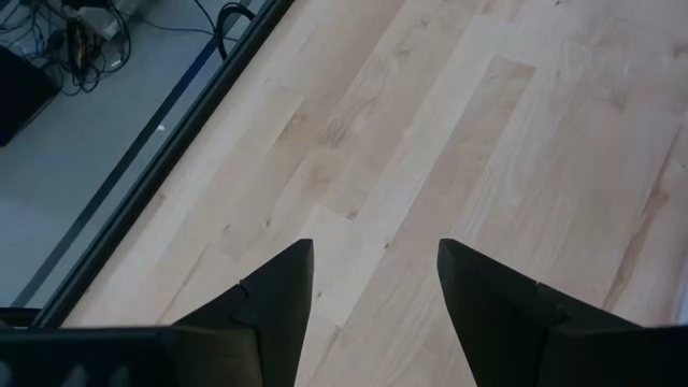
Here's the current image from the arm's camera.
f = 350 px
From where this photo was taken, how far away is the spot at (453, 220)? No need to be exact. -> The camera is 14 in from the spot at (453, 220).
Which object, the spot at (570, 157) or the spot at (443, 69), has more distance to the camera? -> It would be the spot at (443, 69).
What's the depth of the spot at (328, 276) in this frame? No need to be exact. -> Approximately 14 in.
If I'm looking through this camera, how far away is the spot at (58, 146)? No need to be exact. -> Close to 71 in.
